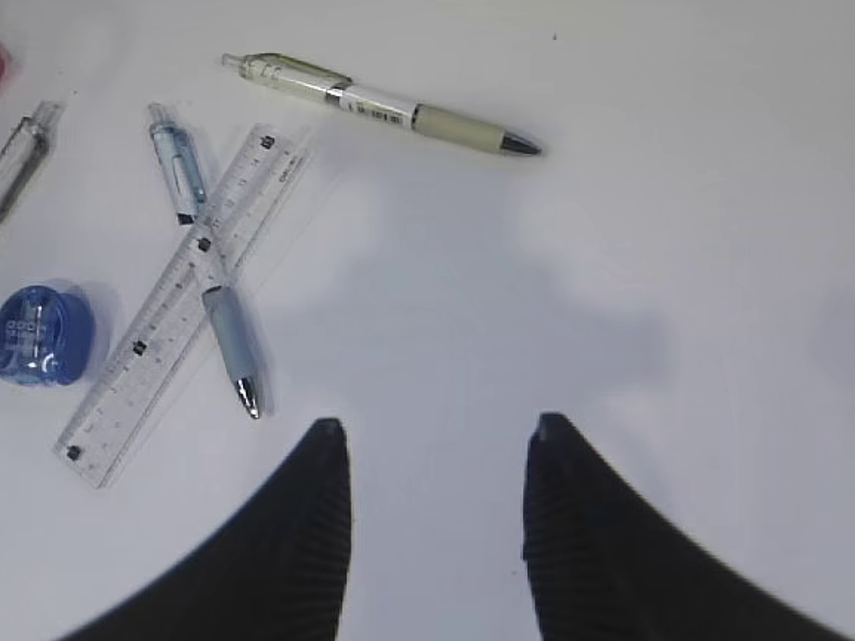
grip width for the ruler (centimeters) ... 2.7
